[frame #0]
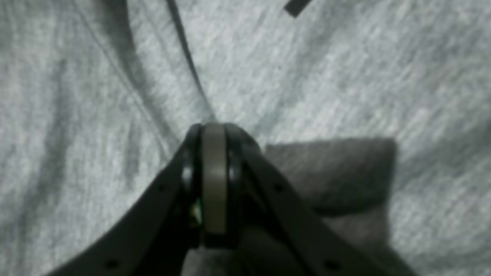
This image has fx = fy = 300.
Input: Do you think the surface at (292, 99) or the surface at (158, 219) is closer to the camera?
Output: the surface at (158, 219)
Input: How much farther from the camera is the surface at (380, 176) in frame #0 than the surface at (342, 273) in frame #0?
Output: 5.0 cm
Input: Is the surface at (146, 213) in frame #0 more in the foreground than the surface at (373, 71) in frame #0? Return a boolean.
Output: true
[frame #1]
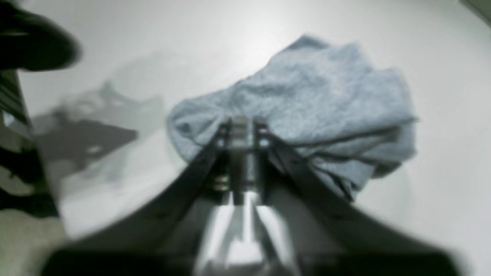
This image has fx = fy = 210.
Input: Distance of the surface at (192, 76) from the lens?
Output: 33.4 cm
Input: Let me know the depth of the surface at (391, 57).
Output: 33.1 cm
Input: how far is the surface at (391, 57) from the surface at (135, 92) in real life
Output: 40.4 cm
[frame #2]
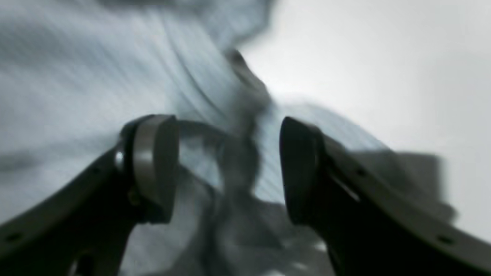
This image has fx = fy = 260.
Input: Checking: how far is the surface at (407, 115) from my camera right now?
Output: 15.1 cm
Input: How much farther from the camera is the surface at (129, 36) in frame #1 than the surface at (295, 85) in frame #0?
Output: 27.8 cm
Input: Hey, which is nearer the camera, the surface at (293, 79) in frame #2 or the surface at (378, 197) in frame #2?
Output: the surface at (378, 197) in frame #2
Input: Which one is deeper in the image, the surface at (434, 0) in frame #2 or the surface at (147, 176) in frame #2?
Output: the surface at (434, 0) in frame #2
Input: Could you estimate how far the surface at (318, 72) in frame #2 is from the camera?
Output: 16.4 cm
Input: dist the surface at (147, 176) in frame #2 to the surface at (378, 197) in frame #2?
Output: 6.8 cm
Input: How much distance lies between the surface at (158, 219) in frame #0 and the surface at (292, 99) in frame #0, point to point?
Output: 6.6 cm
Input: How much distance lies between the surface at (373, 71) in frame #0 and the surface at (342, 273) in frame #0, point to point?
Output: 7.3 cm
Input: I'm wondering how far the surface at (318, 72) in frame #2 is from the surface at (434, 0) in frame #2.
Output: 6.9 cm
